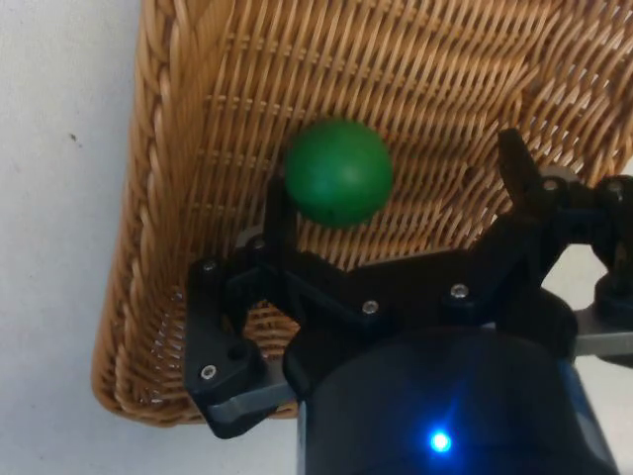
Operator: How far is the surface at (128, 397) from where the picture was taken in mm?
Robot: Depth: 257mm.
Operator: Taking depth into account, what's the distance between the surface at (434, 112) and the ball located at (338, 174) in mm?
Robot: It comes to 68mm.
Operator: Looking at this photo, what's the depth of the surface at (501, 23) in mm?
Robot: It's roughly 245mm from the lens.
